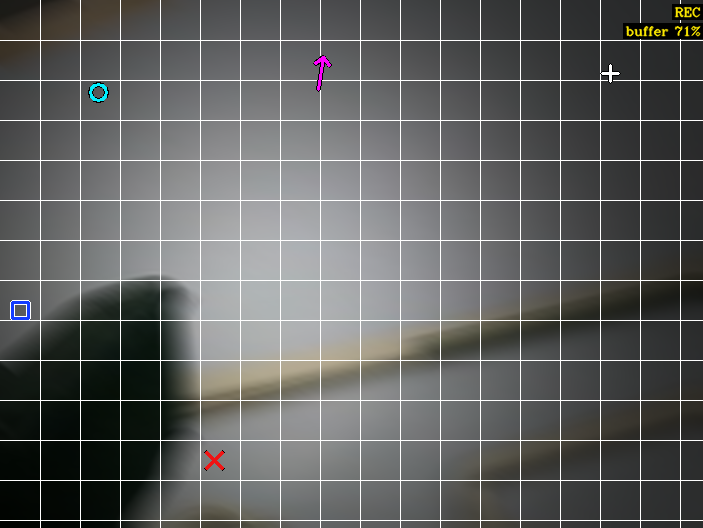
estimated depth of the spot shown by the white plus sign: 15.4 in
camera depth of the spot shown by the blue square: 11.1 in
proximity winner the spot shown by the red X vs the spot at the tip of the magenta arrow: The spot shown by the red X
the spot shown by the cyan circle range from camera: 15.5 in
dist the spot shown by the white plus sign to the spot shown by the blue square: 13.2 in
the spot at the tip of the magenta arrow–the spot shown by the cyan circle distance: 5.2 in
